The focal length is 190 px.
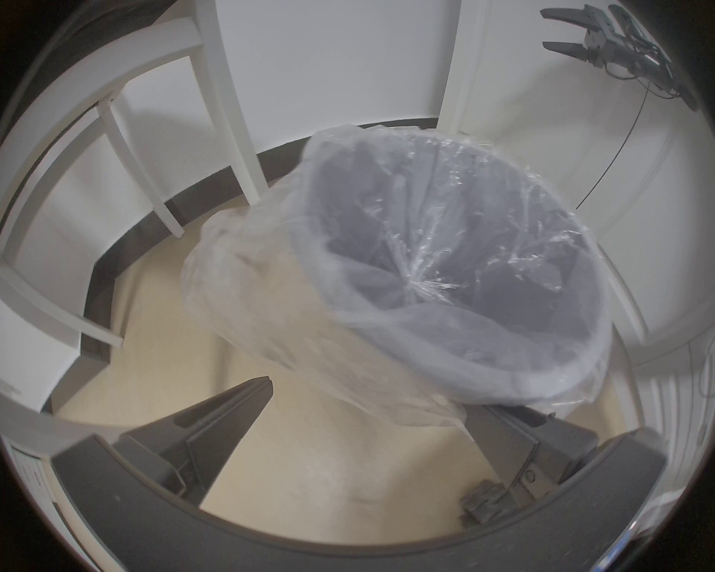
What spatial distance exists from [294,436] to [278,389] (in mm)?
75

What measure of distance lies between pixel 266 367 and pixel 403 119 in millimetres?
839

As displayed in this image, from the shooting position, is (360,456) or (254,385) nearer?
(254,385)

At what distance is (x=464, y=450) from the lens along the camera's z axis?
21.1 centimetres

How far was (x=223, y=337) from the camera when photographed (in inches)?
11.80

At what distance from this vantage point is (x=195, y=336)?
297mm

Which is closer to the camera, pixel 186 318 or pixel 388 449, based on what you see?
pixel 388 449

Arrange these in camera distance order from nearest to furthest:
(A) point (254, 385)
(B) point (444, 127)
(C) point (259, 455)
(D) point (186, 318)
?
(A) point (254, 385)
(C) point (259, 455)
(D) point (186, 318)
(B) point (444, 127)

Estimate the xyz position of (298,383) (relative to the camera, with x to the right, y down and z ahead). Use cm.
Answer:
(-9.0, 14.7, 27.1)

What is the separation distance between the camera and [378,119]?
51.8 centimetres

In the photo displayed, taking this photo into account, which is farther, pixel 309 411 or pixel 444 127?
pixel 444 127

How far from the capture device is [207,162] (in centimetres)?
36.1

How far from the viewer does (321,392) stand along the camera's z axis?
0.265 meters

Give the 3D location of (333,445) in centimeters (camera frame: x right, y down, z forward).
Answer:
(-3.5, 22.3, 22.4)

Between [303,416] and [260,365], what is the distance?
10.6 cm

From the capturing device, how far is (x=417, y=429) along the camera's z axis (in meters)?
0.233

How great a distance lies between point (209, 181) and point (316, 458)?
0.646m

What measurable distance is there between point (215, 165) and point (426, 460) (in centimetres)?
74.8

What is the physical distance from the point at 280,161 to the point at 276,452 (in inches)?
26.17

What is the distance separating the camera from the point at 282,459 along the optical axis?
211 mm

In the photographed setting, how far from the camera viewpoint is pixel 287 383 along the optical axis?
0.886 feet

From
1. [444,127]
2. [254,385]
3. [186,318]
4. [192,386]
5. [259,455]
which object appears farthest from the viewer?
[444,127]

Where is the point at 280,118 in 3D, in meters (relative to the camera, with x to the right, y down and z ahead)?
(-0.199, -0.435, 0.382)
